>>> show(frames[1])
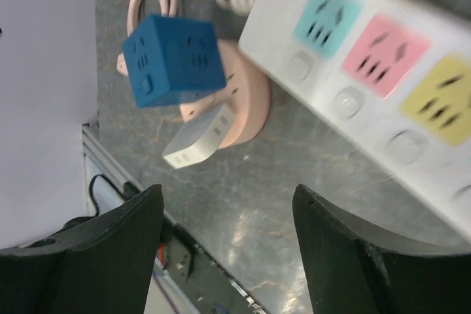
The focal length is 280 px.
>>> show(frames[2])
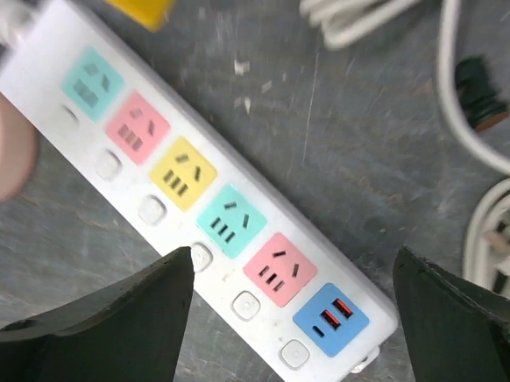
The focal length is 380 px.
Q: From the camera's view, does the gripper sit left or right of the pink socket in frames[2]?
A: right
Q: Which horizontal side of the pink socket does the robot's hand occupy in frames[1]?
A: left
